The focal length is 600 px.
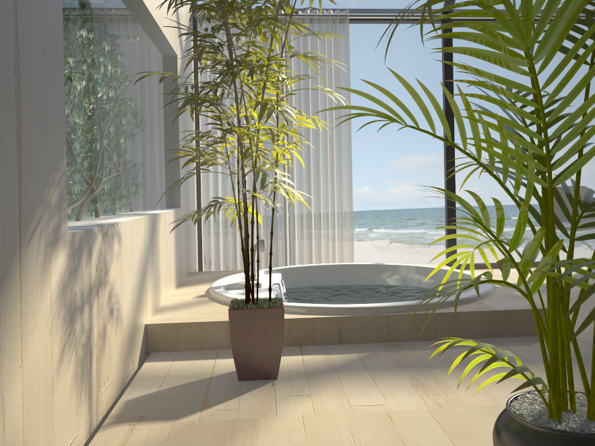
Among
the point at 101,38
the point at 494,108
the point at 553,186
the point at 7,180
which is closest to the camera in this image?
the point at 553,186

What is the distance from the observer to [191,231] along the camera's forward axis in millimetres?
4366

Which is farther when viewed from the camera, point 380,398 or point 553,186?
point 380,398

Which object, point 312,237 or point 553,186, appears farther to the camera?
point 312,237

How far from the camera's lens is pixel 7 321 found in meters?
1.23

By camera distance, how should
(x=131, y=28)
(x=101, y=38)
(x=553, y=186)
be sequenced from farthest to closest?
(x=131, y=28)
(x=101, y=38)
(x=553, y=186)

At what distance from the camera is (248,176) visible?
4697 millimetres

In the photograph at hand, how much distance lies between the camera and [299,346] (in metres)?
2.66

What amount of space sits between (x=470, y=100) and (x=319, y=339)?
13392 millimetres

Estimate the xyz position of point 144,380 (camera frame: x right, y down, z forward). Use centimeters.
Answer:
(-56, 58, 224)

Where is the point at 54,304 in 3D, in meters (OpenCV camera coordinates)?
(-0.60, 0.20, 1.50)

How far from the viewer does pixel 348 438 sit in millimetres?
1680

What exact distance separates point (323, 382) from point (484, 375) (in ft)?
1.93

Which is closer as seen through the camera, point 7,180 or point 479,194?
point 7,180

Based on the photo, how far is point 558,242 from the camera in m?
1.01

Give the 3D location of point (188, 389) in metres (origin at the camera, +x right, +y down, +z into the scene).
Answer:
(-0.38, 0.58, 2.14)

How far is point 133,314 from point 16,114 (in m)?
1.26

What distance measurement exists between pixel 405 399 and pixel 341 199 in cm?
284

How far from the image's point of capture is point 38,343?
54.9 inches

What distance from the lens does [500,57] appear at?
3.61 feet

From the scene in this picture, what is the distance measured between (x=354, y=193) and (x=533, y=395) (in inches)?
549

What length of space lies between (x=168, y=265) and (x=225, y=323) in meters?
0.79

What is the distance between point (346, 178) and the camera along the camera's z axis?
4740 mm
